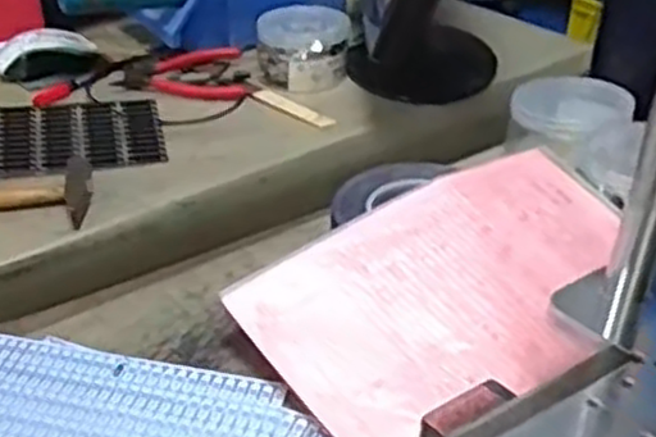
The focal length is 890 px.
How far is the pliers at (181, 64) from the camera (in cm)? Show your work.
Edge pixels: (119, 84), (250, 84)
Actual span across the view ≈ 14.1 cm
Apparent span = 250 - 119 = 131 px
Distance from the camera = focal length * actual span / apparent span = 890 * 14.1 / 131 = 95.8 cm
